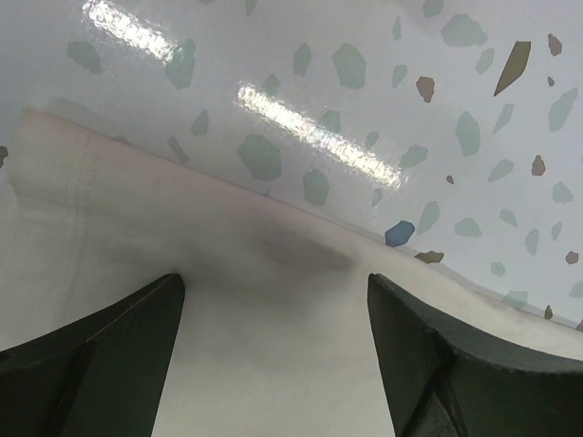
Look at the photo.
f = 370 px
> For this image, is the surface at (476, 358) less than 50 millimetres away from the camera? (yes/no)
no
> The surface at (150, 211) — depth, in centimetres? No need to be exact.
14
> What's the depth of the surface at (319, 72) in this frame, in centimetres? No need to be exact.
14
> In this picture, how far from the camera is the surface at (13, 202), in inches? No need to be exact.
5
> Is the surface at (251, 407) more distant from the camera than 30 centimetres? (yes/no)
no
